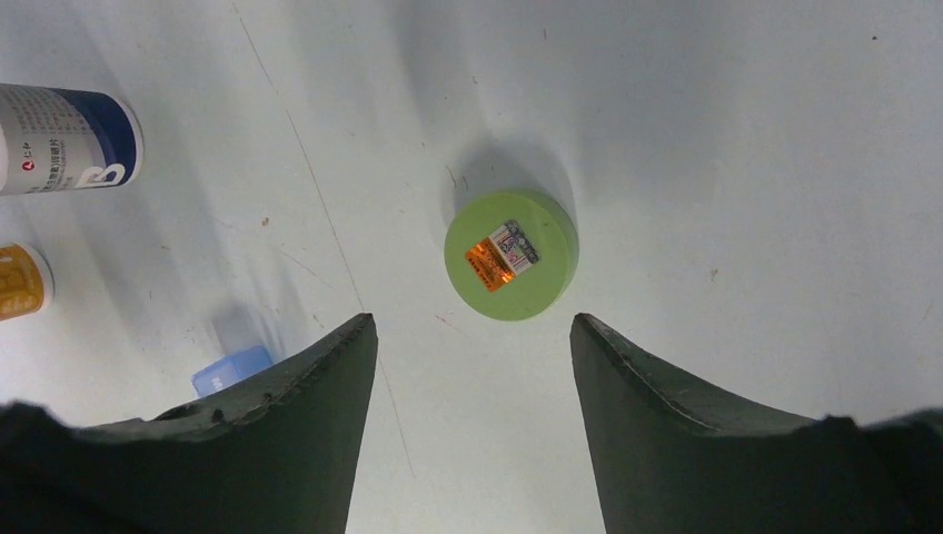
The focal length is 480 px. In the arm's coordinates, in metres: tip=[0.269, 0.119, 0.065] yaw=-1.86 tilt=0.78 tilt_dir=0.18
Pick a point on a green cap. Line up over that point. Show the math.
Green cap: pixel (510, 254)
Where the gripper would land: (510, 297)
Gap right in the image ≈ 0.000 m
Gap up in the image ≈ 0.017 m
Image right, in the arm's axes = (cos(yaw), sin(yaw)) = (cos(-1.86), sin(-1.86)) = (-0.285, -0.958)
Image up, in the arm's axes = (-sin(yaw), cos(yaw)) = (0.958, -0.285)
Move = gap right × image right + gap up × image up = 0.000 × (-0.285, -0.958) + 0.017 × (0.958, -0.285) = (0.016, -0.005) m
Target = tip + move = (0.269, 0.119) + (0.016, -0.005) = (0.285, 0.114) m
Length of the move = √(0.016² + (-0.005)²) = 0.017 m
Lined up before the move (within 0.02 m)? 0.017 < 0.02, so yes
